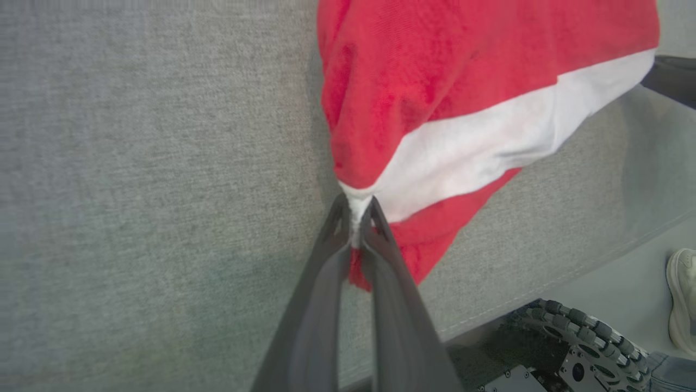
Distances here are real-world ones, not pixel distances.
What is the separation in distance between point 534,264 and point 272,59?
0.176 m

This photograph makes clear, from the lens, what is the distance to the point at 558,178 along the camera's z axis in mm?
153

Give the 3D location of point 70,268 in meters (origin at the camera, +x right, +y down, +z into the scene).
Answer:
(-0.094, 0.028, 0.085)

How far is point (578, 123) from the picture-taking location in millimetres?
154

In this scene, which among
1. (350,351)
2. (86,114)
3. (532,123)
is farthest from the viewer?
(532,123)

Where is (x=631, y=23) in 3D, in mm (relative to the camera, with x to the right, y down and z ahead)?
(173, -99, 148)

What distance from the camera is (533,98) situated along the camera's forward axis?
0.137 metres

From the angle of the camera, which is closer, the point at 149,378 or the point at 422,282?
the point at 149,378

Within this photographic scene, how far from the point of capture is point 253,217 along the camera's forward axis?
0.103 meters

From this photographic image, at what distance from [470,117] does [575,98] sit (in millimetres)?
79

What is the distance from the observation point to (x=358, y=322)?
117 mm

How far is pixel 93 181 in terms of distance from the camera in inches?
3.47

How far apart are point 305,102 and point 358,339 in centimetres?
10.6

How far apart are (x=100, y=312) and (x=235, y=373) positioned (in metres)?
0.053

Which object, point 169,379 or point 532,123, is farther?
point 532,123

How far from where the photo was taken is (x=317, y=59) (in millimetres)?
114

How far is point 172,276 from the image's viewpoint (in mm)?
94

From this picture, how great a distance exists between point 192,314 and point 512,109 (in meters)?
0.171

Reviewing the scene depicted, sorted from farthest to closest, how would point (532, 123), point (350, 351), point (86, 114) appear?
point (532, 123) > point (350, 351) > point (86, 114)

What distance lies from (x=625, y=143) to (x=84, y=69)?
11.92 inches

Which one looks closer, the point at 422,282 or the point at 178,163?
the point at 178,163

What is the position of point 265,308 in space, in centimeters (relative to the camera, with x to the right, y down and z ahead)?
(-3.2, 4.8, 10.4)

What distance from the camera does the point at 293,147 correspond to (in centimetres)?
10.8
